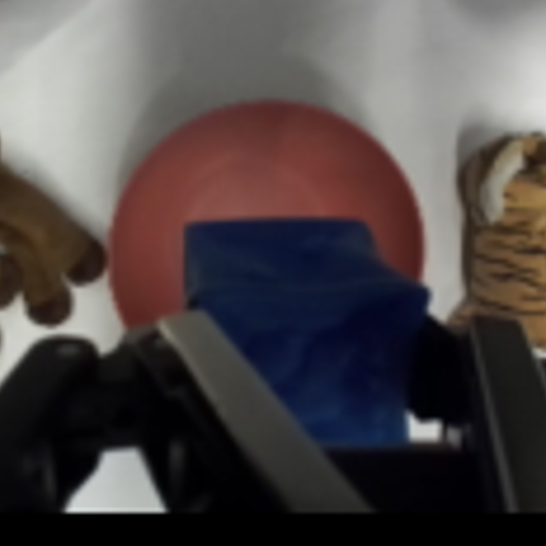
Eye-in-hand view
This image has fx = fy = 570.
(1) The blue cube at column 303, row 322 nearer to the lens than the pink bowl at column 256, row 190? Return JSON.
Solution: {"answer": true}
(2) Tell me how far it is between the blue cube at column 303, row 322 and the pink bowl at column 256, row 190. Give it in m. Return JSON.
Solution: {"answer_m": 0.244}
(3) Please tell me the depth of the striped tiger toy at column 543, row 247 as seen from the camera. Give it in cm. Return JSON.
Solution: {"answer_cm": 35.4}
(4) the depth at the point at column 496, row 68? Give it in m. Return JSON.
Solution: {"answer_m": 0.374}
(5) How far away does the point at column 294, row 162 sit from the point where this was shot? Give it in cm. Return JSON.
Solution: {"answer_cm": 35.4}
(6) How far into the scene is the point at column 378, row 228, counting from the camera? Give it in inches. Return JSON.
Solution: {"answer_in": 14.1}
